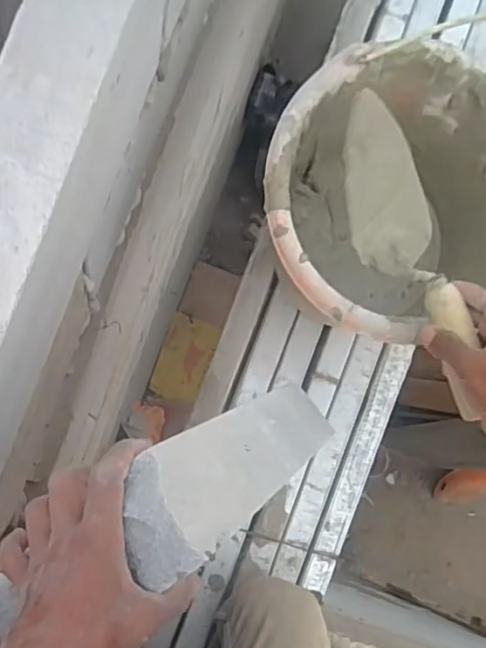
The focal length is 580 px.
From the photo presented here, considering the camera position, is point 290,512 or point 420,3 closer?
point 290,512

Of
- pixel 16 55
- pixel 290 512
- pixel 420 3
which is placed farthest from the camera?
pixel 420 3

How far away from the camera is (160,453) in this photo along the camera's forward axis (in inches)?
13.30

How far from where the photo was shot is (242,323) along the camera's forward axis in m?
0.76

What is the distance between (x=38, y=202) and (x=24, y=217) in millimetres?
15

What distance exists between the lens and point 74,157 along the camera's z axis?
462mm

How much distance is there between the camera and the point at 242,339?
760 mm

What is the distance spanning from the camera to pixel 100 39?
0.49 metres

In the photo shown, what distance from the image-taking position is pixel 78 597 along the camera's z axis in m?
0.27

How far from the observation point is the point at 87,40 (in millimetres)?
483

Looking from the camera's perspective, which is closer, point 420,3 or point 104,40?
point 104,40

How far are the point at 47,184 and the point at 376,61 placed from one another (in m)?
0.37

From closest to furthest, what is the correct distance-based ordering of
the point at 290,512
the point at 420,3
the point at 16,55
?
the point at 16,55 < the point at 290,512 < the point at 420,3

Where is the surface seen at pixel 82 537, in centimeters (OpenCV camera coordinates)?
(-9.3, 12.3, 30.6)

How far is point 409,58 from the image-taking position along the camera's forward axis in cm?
66.0

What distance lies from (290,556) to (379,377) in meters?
0.27

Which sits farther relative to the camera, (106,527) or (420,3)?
(420,3)

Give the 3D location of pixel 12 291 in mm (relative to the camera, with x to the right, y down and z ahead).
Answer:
(-169, -19, 426)

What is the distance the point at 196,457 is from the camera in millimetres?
366

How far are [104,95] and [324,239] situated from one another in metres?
0.34

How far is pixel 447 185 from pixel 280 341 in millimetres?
257

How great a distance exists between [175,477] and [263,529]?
1.362ft

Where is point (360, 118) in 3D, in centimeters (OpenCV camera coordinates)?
(10.1, -17.1, 58.9)
